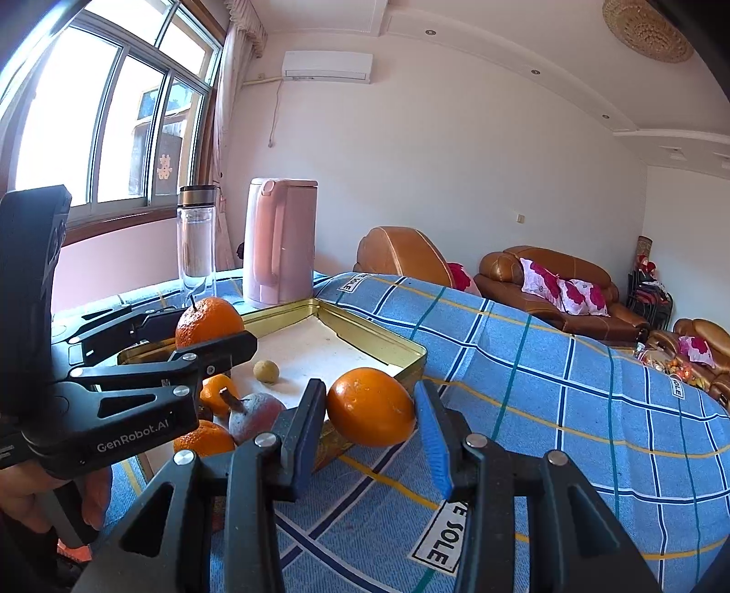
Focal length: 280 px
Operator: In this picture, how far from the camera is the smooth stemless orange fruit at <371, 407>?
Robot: 11.0 cm
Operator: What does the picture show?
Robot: A gripper holds an orange fruit above a table with a blue checked cloth, beside a tray of fruit in a living room.
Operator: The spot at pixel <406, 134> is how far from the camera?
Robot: 213.7 cm
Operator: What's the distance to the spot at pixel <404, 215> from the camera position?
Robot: 243.9 cm
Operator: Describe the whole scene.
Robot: Two black grippers are at work over a table covered with a blue checked cloth, where a gold-rimmed tray holds several fruits. A pink jug and a clear bottle stand behind the tray. Beyond the table are brown leather sofas with pink and white cushions, a window and a wall-mounted air conditioner.
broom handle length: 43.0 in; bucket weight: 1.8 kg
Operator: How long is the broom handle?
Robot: 43.0 in
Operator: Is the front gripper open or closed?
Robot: It is partly closed, with its jaws around an orange fruit.
